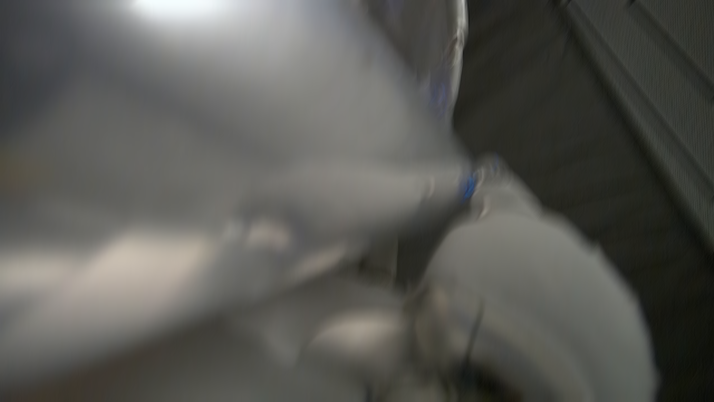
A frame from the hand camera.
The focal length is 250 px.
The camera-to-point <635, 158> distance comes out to 612 mm.
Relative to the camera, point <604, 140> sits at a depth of 634 mm.
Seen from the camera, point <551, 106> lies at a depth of 679 mm.
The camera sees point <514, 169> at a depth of 639 mm.
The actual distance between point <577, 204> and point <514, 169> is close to 156 mm.
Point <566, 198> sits 603 mm from the camera.
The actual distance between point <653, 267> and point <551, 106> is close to 418 mm.
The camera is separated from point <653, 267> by 542 mm.
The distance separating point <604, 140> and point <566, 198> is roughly 187 mm.
